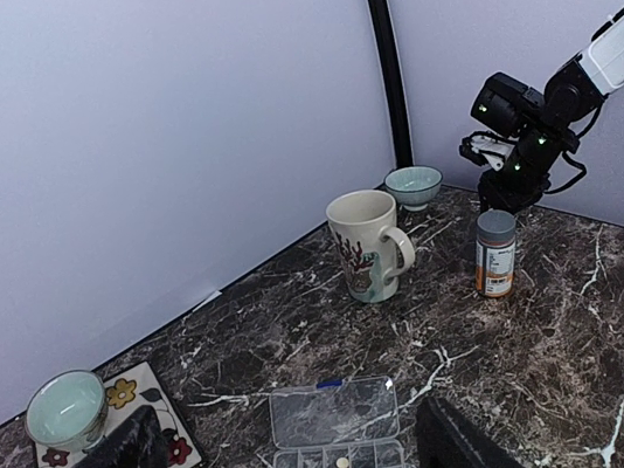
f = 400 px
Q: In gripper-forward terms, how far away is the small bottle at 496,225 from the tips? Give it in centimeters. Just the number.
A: 34.2
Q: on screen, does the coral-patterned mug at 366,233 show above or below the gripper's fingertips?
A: above
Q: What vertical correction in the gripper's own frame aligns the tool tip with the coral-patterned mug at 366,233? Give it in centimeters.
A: down 13.3
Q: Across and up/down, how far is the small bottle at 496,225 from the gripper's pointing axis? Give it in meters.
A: right 0.256; down 0.110
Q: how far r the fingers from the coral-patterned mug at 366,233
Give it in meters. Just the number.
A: 0.405
